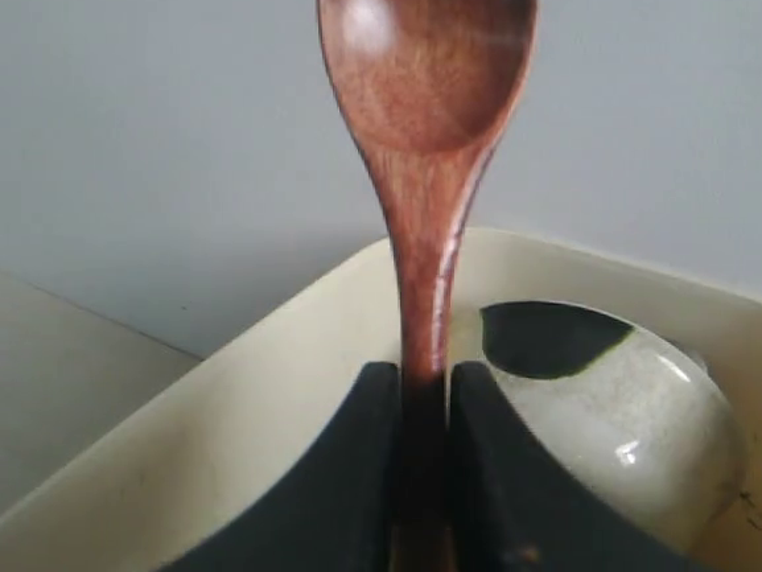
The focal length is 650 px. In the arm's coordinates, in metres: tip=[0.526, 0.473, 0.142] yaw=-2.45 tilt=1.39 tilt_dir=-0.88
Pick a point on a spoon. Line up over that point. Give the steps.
Spoon: at (425, 44)
Spot straight below the gripper: (427, 411)
Error right in the picture ~ -0.001 m
Error up in the picture ~ 0.023 m
Picture right, in the arm's axes = (cos(yaw), sin(yaw)) = (cos(-2.45), sin(-2.45)) = (-0.770, -0.638)
Picture up, in the arm's axes = (-sin(yaw), cos(yaw)) = (0.638, -0.770)
Move = error right * picture right + error up * picture up = -0.001 * (-0.770, -0.638) + 0.023 * (0.638, -0.770) = (0.015, -0.017) m
Goal = tip + move = (0.526, 0.473) + (0.015, -0.017) = (0.541, 0.456) m
Length of the move = sqrt(0.015**2 + (-0.017)**2) = 0.023 m
Lined up before moving (within 0.02 m)? 0.023 >= 0.02, so no
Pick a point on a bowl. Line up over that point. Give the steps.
Bowl: at (622, 427)
Spot straight below the gripper: (427, 411)
Error right in the picture ~ 0.066 m
Error up in the picture ~ 0.062 m, after correcting for the viewing angle (in raw pixels, the point is below the landing spot)
Picture right, in the arm's axes = (cos(yaw), sin(yaw)) = (cos(-2.45), sin(-2.45)) = (-0.770, -0.638)
Picture up, in the arm's axes = (-sin(yaw), cos(yaw)) = (0.638, -0.770)
Move = error right * picture right + error up * picture up = 0.066 * (-0.770, -0.638) + 0.062 * (0.638, -0.770) = (-0.011, -0.090) m
Goal = tip + move = (0.526, 0.473) + (-0.011, -0.090) = (0.515, 0.383) m
Length of the move = sqrt((-0.011)**2 + (-0.090)**2) = 0.091 m
Lined up before moving (within 0.02 m)? 0.091 >= 0.02, so no
